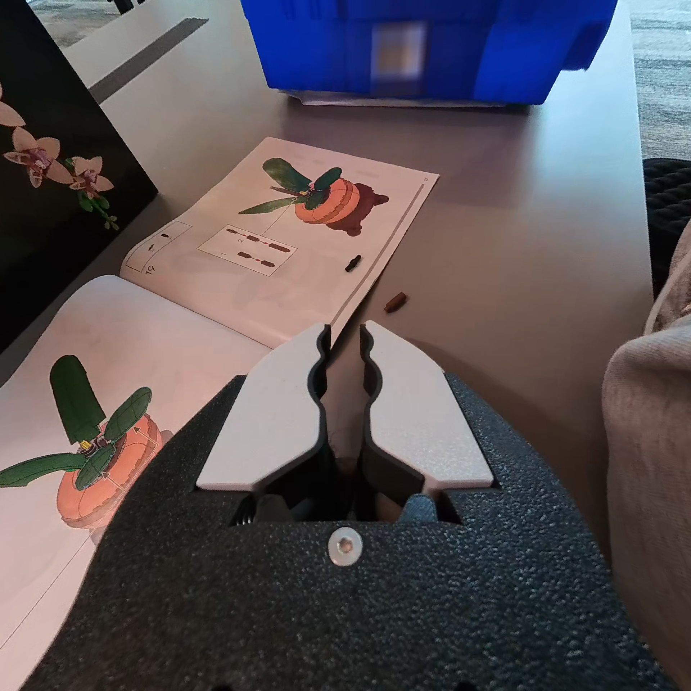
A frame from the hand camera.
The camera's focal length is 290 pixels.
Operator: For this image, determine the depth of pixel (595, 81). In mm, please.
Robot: Roughly 283 millimeters
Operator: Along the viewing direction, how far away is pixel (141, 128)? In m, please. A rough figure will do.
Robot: Roughly 0.32 meters
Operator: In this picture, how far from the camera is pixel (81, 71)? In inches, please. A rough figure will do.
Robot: Roughly 16 inches
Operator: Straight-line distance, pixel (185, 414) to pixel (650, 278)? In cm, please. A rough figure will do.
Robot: Roughly 29 centimeters
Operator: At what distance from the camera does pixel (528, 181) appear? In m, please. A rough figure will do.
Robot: Roughly 0.23 meters
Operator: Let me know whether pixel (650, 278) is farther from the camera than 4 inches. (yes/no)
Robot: Yes
